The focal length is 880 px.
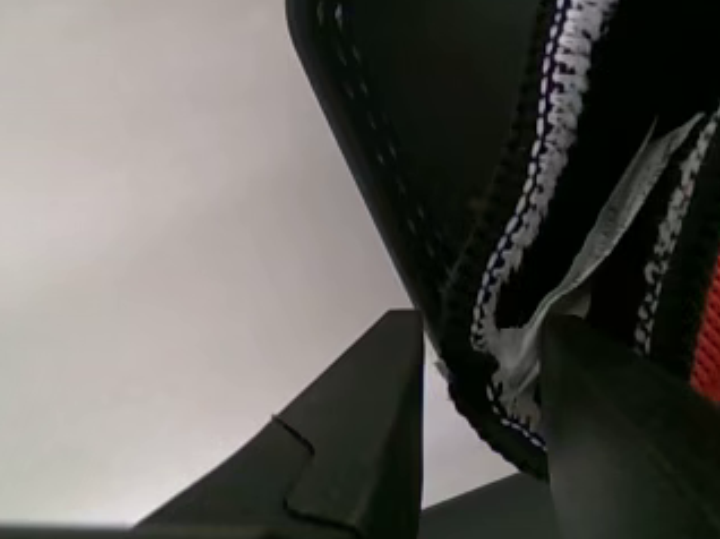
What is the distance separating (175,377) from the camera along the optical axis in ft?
0.96

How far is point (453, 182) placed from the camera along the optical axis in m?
0.26

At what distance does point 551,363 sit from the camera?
8.8cm

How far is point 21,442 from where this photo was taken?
30.5 cm

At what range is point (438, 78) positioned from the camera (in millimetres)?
255

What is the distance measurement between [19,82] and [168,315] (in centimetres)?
8.7

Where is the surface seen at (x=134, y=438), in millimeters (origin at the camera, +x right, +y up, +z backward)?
(-74, -55, -300)

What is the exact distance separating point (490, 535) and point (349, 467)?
0.25 m

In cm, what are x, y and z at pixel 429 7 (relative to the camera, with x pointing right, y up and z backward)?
(2.0, 7.7, -25.0)

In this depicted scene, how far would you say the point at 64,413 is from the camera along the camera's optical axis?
301 millimetres

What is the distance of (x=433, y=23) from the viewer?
0.25m

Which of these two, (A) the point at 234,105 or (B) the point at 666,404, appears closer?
(B) the point at 666,404

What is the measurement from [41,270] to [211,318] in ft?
0.19

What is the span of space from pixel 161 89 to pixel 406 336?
19.3cm

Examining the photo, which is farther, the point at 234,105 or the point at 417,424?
the point at 234,105

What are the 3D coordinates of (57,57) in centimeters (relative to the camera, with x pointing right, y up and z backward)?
(-9.3, 6.6, -27.1)

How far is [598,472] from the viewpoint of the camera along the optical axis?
7.5 centimetres

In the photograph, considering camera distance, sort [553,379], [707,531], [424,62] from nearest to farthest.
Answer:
[707,531]
[553,379]
[424,62]

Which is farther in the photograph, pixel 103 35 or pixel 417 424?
pixel 103 35

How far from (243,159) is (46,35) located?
0.07 metres

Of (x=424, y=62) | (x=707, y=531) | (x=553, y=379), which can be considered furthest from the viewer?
(x=424, y=62)

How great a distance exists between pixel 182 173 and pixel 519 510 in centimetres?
15.6

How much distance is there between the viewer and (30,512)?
31.1cm
